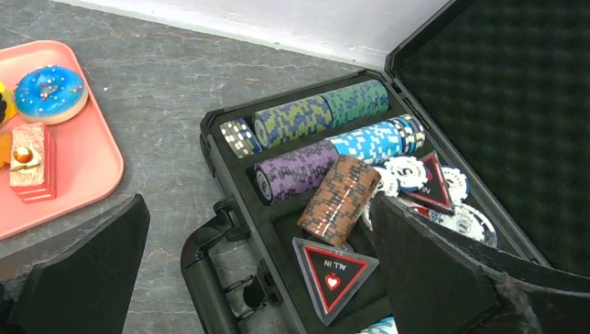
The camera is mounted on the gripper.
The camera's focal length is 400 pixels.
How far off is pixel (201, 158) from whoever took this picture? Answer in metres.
0.399 meters
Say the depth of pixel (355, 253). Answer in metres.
0.325 meters
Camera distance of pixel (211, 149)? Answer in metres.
0.353 meters
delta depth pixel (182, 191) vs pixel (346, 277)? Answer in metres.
0.064 meters
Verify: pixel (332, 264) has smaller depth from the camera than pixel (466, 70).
yes
